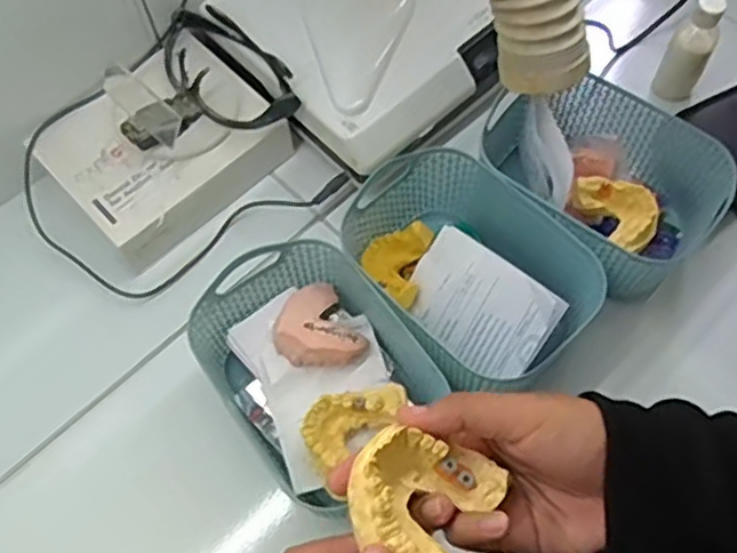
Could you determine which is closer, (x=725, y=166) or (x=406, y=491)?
(x=406, y=491)

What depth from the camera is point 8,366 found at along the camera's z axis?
1.927 feet

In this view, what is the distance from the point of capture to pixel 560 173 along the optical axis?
51.4cm

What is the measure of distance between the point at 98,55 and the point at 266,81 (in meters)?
0.132

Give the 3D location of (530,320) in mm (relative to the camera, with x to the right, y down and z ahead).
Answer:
(107, 29, 505)

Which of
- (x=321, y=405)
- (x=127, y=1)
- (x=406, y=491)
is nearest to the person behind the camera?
(x=406, y=491)

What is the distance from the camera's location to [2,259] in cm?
59.7

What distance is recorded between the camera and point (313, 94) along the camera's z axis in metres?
0.571

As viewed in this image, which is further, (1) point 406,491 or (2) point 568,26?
(2) point 568,26

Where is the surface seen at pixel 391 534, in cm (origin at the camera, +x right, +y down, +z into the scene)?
(0.9, 9.9, 29.4)

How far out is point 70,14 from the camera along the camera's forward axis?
0.582 metres

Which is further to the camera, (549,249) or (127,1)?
(127,1)

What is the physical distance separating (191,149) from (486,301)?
0.812 feet

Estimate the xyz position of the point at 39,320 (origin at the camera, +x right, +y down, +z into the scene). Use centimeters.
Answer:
(-25.9, 3.5, 60.2)

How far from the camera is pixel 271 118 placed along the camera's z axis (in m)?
0.568

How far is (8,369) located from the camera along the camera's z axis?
58.7 cm

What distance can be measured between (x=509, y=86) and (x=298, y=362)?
23.8 centimetres

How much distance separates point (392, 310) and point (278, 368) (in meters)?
0.090

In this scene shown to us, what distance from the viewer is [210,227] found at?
597 millimetres

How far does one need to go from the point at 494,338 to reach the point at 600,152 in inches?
7.17

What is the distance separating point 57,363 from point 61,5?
0.275 metres

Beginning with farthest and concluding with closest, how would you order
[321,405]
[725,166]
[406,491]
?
1. [725,166]
2. [321,405]
3. [406,491]

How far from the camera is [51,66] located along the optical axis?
0.599m
